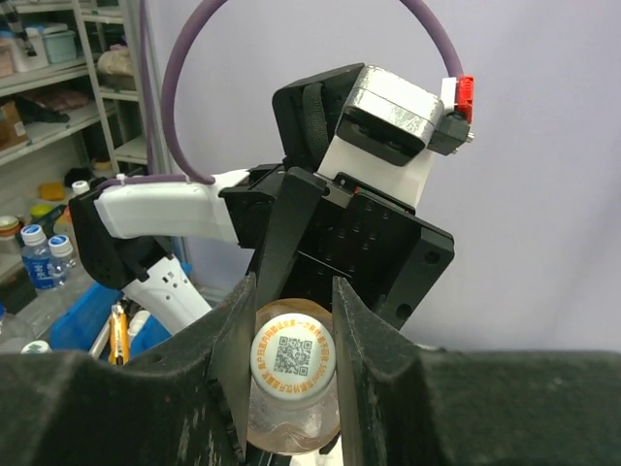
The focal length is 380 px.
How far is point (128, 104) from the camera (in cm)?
240.0
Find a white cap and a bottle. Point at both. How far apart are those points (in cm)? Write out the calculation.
White cap: at (292, 353), depth: about 12.4 cm
Bottle: at (294, 398), depth: about 11.8 cm
Difference in the image plane: about 1.2 cm
Depth difference = 12.4 - 11.8 = 0.6 cm
Straight-line distance = sqrt(difference in the image plane^2 + depth difference^2) = sqrt(1.2^2 + 0.6^2) = 1.3 cm
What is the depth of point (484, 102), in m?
0.529
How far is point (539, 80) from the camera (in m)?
0.499
